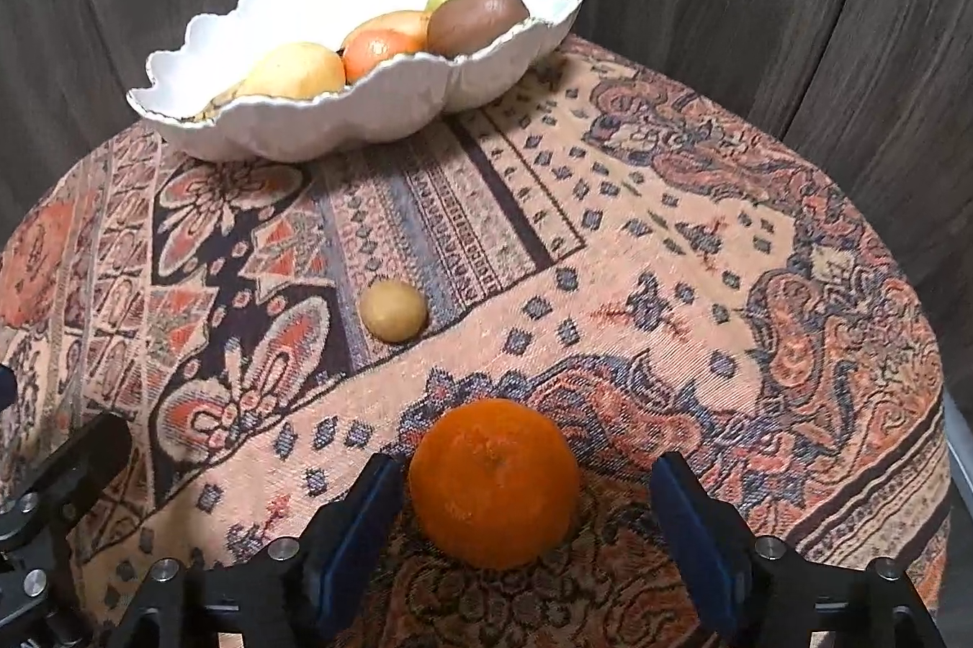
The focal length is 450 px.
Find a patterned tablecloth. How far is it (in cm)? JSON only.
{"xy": [663, 278], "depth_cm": 16.8}
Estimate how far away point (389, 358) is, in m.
0.154
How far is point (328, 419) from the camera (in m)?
0.141
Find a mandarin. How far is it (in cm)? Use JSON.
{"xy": [494, 483], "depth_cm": 10.1}
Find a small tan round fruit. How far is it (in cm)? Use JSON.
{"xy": [395, 310], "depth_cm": 14.5}
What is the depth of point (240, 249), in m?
0.176
